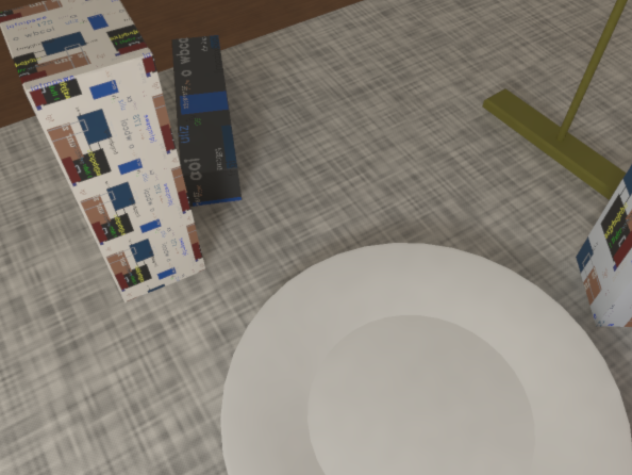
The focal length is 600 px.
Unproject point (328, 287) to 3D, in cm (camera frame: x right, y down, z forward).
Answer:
(0.9, 3.7, 44.9)

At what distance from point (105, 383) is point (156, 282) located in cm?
8.1

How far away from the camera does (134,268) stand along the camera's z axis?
43.2 centimetres

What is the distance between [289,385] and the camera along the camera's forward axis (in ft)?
1.340

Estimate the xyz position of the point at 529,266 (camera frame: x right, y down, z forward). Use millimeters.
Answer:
(170, 23, 479)

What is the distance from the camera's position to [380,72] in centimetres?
62.5

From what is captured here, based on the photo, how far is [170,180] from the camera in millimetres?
387

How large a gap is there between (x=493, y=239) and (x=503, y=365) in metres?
0.116

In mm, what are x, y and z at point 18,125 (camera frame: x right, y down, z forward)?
(-280, -105, 573)

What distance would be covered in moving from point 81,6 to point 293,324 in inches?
9.45

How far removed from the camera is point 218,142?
504 millimetres

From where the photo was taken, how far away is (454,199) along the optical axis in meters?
0.521

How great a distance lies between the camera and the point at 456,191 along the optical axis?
0.527 meters

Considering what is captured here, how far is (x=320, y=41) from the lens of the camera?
2.156 ft

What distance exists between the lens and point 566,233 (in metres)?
0.499
